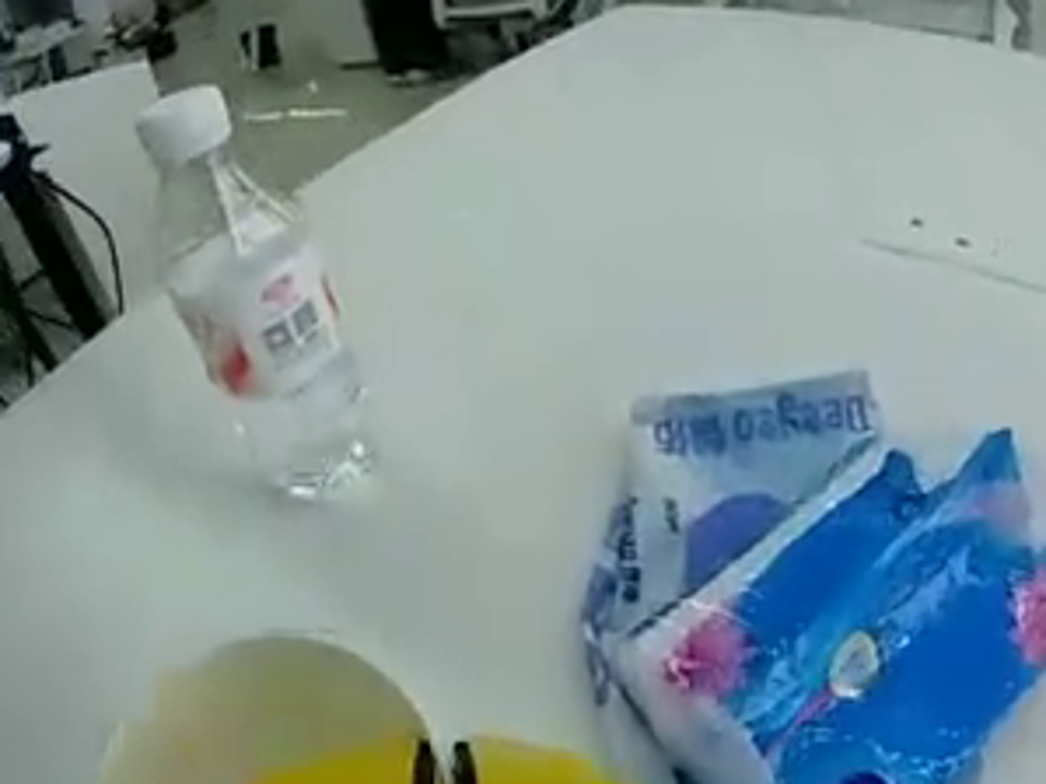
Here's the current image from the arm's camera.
1. Moving the bottle at (x=246, y=278) and the paper cup only sideways so that one eclipses the other as seen from the camera, which does the eclipsing, the paper cup or the bottle at (x=246, y=278)?
The paper cup
2. Suppose you skip the bottle at (x=246, y=278) except when it is farther from the camera than the paper cup. Do you skip the bottle at (x=246, y=278)?
No
3. Panning which way, right or left, would carry the paper cup out of view before it ever reaches the centre?
Right
